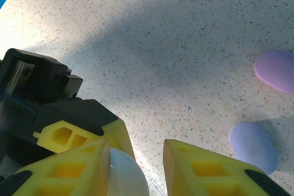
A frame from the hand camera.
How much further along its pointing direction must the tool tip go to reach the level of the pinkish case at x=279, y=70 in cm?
Approx. 13.8 centimetres.
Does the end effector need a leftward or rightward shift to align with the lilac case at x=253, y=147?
Right.
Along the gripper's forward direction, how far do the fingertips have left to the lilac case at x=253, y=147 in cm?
Approx. 9.7 centimetres.
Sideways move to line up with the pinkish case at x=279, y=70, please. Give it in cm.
Right by 16.4 centimetres.
